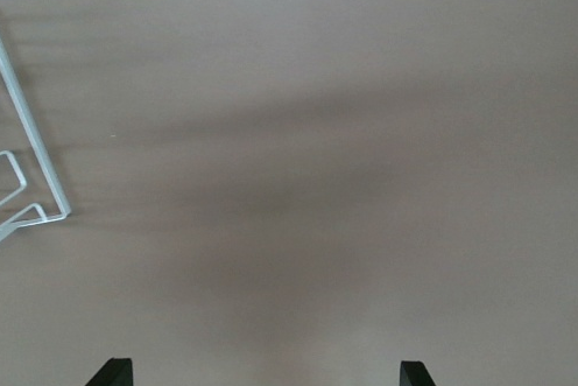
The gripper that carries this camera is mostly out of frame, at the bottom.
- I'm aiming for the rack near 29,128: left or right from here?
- Left, no doubt.
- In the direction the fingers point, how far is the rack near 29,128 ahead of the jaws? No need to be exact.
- That'd be 13 inches.
